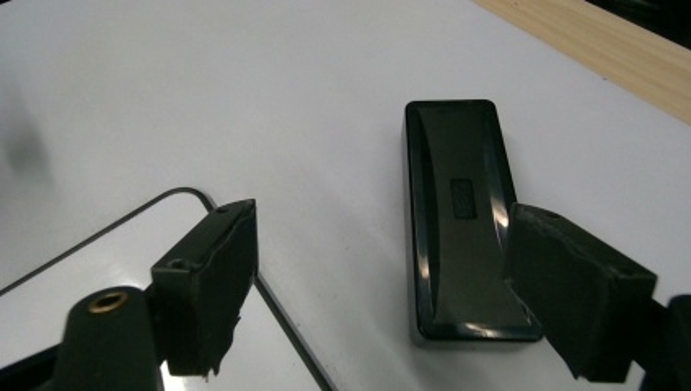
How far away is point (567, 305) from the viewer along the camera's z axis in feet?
0.238

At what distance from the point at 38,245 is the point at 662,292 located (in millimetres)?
326

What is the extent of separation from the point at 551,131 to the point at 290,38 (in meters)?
0.199

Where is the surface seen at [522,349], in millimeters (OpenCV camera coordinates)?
(78, 68, 155)

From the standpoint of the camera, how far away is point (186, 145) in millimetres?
230

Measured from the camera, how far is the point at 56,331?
6.82 inches

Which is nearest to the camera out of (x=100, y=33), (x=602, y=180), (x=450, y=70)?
(x=602, y=180)

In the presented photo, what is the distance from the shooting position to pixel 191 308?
65mm

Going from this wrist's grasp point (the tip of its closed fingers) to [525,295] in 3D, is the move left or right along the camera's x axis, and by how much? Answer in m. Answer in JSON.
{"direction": "right", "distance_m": 0.036}

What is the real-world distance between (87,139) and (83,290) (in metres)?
0.114

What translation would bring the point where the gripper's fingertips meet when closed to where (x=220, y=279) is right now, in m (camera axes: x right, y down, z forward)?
(-0.035, 0.011, -0.039)

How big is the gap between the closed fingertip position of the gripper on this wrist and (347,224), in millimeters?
81

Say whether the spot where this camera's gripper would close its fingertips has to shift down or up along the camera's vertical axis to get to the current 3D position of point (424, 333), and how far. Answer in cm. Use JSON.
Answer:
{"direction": "down", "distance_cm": 4.8}

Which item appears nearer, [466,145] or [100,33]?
[466,145]

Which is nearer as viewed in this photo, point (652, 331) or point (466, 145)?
point (652, 331)

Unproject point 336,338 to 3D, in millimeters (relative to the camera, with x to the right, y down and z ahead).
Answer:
(-4, 66, 164)

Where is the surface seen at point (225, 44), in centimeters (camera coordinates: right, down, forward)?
(-9.5, -12.0, 28.1)

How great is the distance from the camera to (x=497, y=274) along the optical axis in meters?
0.147

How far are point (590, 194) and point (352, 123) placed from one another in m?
0.141

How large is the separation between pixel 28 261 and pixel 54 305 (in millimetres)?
38

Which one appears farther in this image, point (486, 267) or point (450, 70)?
point (450, 70)

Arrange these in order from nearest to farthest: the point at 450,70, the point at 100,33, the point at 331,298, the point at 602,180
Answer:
1. the point at 331,298
2. the point at 602,180
3. the point at 450,70
4. the point at 100,33

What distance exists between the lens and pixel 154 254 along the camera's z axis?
0.621 feet

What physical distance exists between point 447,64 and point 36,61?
0.329 m

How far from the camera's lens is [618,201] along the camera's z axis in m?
0.187

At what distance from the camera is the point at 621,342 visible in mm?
64

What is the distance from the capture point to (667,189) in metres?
0.188
